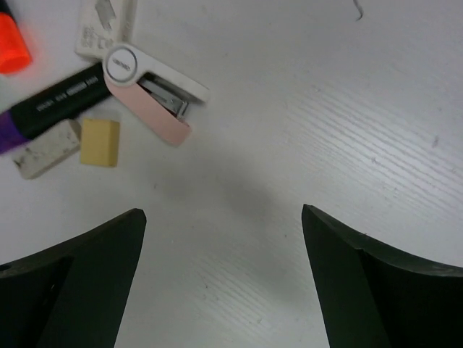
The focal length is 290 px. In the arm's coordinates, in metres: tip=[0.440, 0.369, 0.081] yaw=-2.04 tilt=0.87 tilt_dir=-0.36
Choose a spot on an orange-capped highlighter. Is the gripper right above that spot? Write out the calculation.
Orange-capped highlighter: pixel (15, 56)
Going straight down, the gripper lands at: (234, 203)
Error right in the picture ~ -0.148 m
Error up in the picture ~ 0.103 m
Picture right, in the arm's axes = (cos(yaw), sin(yaw)) = (cos(-2.04), sin(-2.04)) = (-0.452, -0.892)
Picture up, in the arm's axes = (-sin(yaw), cos(yaw)) = (0.892, -0.452)
Move = error right * picture right + error up * picture up = -0.148 * (-0.452, -0.892) + 0.103 * (0.892, -0.452) = (0.159, 0.085) m
Goal = tip + move = (0.440, 0.369) + (0.159, 0.085) = (0.599, 0.454) m
Distance to move = sqrt(0.159**2 + 0.085**2) = 0.180 m
Lined up (within 0.02 m)? 0.180 >= 0.02, so no
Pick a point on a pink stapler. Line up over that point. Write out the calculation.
Pink stapler: pixel (158, 93)
Going straight down, the gripper lands at: (234, 203)
Error right in the picture ~ -0.044 m
Error up in the picture ~ 0.071 m
Picture right, in the arm's axes = (cos(yaw), sin(yaw)) = (cos(-2.04), sin(-2.04)) = (-0.452, -0.892)
Picture up, in the arm's axes = (-sin(yaw), cos(yaw)) = (0.892, -0.452)
Move = error right * picture right + error up * picture up = -0.044 * (-0.452, -0.892) + 0.071 * (0.892, -0.452) = (0.083, 0.007) m
Goal = tip + move = (0.440, 0.369) + (0.083, 0.007) = (0.523, 0.376) m
Distance to move = sqrt(0.083**2 + 0.007**2) = 0.083 m
Lined up already (within 0.02 m)? 0.083 >= 0.02, so no
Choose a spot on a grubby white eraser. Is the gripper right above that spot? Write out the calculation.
Grubby white eraser: pixel (60, 141)
Going straight down, the gripper lands at: (234, 203)
Error right in the picture ~ -0.119 m
Error up in the picture ~ 0.045 m
Picture right, in the arm's axes = (cos(yaw), sin(yaw)) = (cos(-2.04), sin(-2.04)) = (-0.452, -0.892)
Picture up, in the arm's axes = (-sin(yaw), cos(yaw)) = (0.892, -0.452)
Move = error right * picture right + error up * picture up = -0.119 * (-0.452, -0.892) + 0.045 * (0.892, -0.452) = (0.094, 0.086) m
Goal = tip + move = (0.440, 0.369) + (0.094, 0.086) = (0.534, 0.455) m
Distance to move = sqrt(0.094**2 + 0.086**2) = 0.127 m
Lined up (within 0.02 m)? 0.127 >= 0.02, so no
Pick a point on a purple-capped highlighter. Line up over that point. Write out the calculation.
Purple-capped highlighter: pixel (63, 101)
Going straight down, the gripper lands at: (234, 203)
Error right in the picture ~ -0.114 m
Error up in the picture ~ 0.071 m
Picture right, in the arm's axes = (cos(yaw), sin(yaw)) = (cos(-2.04), sin(-2.04)) = (-0.452, -0.892)
Picture up, in the arm's axes = (-sin(yaw), cos(yaw)) = (0.892, -0.452)
Move = error right * picture right + error up * picture up = -0.114 * (-0.452, -0.892) + 0.071 * (0.892, -0.452) = (0.115, 0.070) m
Goal = tip + move = (0.440, 0.369) + (0.115, 0.070) = (0.555, 0.439) m
Distance to move = sqrt(0.115**2 + 0.070**2) = 0.135 m
Lined up already (within 0.02 m)? 0.135 >= 0.02, so no
